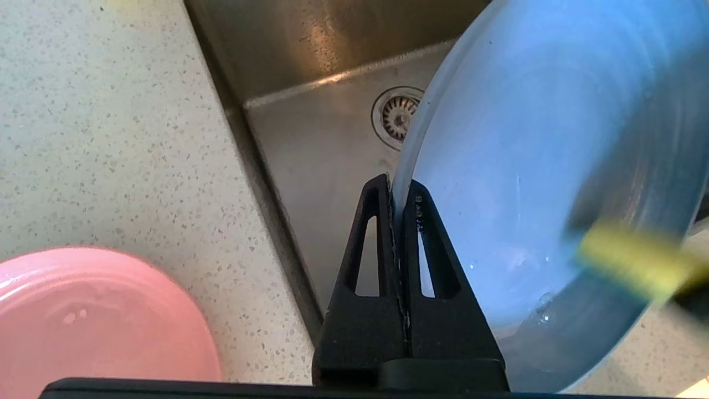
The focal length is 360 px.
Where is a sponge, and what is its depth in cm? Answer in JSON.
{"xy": [631, 260], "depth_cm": 19.6}
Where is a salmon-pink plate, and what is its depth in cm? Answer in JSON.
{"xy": [100, 321], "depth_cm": 24.9}
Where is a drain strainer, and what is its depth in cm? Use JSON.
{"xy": [396, 113], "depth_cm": 59.1}
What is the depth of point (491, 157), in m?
0.152
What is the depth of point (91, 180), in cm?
27.9
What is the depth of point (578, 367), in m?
0.181
